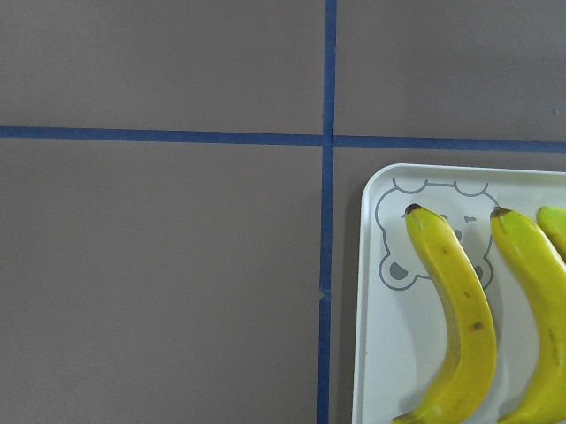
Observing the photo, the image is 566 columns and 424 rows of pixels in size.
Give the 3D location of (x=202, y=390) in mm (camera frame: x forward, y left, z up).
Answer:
(358, 71, -154)

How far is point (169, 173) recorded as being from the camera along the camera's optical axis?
1.176 feet

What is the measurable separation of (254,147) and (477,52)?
0.22m

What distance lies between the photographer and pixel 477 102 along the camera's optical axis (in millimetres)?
368

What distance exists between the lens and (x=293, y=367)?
0.36 m

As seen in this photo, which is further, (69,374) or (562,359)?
(69,374)

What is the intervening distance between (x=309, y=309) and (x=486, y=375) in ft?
0.50

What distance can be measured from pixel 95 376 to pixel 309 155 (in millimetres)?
268

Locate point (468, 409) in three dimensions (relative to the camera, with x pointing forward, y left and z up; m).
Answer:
(0.334, -0.150, -0.159)

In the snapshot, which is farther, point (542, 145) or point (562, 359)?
point (542, 145)

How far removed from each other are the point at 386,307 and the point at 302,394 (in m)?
0.11

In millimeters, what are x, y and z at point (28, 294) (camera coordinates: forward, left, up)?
(353, 219, -69)

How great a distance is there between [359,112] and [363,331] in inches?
7.58

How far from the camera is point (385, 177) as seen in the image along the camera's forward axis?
36.1cm

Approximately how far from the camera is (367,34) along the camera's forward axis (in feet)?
1.20

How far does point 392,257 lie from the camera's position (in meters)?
0.36

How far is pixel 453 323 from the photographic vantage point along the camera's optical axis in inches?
13.42

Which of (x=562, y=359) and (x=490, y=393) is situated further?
(x=490, y=393)

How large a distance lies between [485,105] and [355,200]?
145 millimetres

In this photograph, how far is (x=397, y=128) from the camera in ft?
1.20

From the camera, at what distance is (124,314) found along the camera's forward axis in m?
0.36
